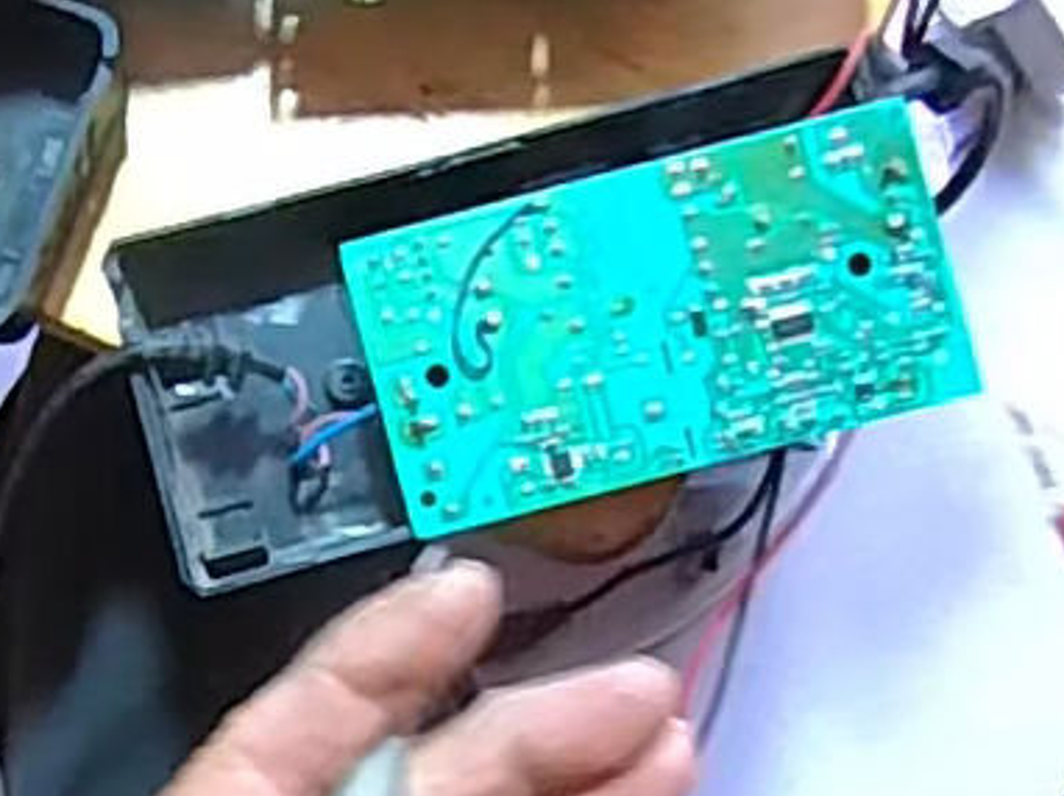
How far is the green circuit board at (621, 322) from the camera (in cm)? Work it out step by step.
Edge pixels: (374, 401), (947, 251)
Real size ~ 12.9 cm
Apparent size = sqrt((947 - 374)**2 + (401 - 251)**2) = 592 px
Focal length ~ 1620 px
Depth = focal length * real size / apparent size = 1620 * 12.9 / 592 = 35.3 cm
